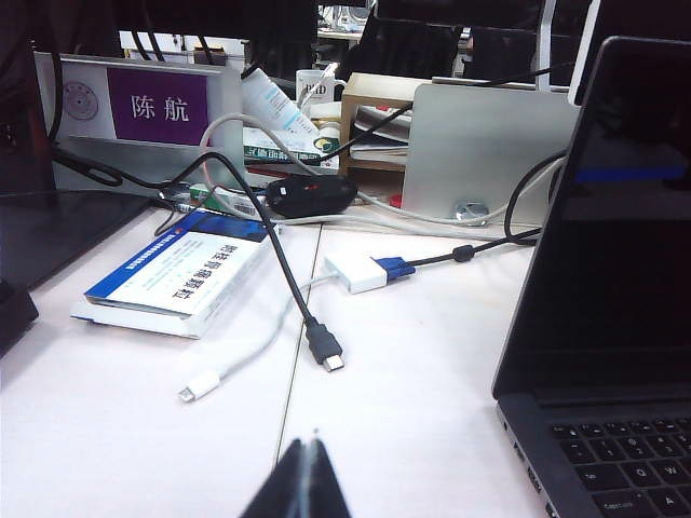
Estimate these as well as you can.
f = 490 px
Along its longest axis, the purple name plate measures 10.9 centimetres.
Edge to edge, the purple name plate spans 7.7 centimetres.
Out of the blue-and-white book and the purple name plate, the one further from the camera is the purple name plate.
